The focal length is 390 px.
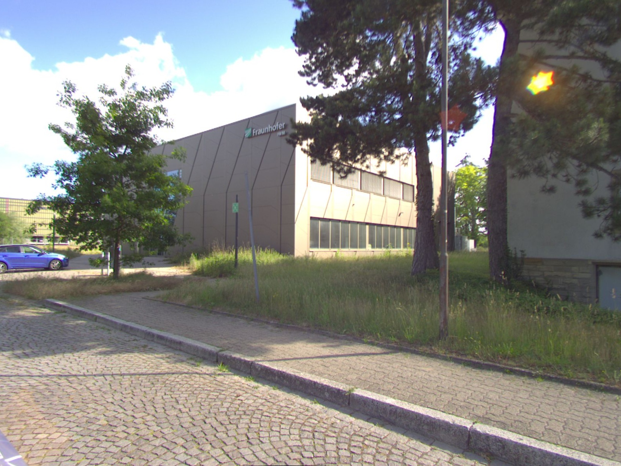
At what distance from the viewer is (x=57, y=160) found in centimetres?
1128

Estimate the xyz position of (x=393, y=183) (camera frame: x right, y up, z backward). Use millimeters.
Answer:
(7417, 4305, -35194)

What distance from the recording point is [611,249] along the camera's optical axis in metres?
14.7

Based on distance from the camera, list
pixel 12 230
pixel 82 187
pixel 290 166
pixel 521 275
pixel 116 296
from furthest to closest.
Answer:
pixel 12 230, pixel 290 166, pixel 521 275, pixel 82 187, pixel 116 296

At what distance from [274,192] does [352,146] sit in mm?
14987

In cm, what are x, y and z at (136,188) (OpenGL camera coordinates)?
(-654, 163, -1422)

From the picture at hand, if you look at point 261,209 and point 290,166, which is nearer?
point 290,166

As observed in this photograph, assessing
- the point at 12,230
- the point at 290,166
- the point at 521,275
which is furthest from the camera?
the point at 12,230

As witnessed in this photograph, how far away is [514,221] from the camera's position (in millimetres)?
16658

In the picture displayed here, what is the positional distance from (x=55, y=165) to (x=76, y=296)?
4.99m

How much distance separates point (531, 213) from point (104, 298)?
52.3 ft

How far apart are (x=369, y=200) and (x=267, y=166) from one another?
9.63m

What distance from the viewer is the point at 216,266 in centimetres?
1739

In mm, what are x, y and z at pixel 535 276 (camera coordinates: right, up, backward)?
(9020, -1707, -16160)

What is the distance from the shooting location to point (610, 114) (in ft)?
24.1

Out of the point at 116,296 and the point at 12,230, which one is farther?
the point at 12,230

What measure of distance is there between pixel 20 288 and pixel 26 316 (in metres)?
4.81

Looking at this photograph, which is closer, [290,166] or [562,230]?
[562,230]

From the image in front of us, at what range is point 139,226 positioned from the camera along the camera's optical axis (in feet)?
45.8

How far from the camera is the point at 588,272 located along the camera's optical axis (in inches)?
594

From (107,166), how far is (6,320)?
5.50 metres

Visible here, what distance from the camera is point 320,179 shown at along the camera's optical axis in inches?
1040

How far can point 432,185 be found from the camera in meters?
13.7
